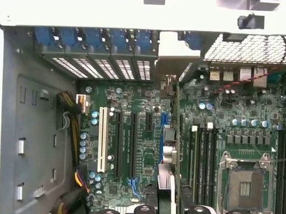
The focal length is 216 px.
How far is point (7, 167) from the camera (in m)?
0.160
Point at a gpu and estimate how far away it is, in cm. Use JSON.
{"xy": [167, 202], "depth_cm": 13.6}
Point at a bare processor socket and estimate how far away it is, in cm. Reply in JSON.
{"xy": [246, 185], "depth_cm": 29.5}
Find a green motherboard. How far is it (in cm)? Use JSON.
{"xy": [242, 114], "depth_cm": 29.6}
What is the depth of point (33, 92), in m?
0.192
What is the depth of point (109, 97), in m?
0.284
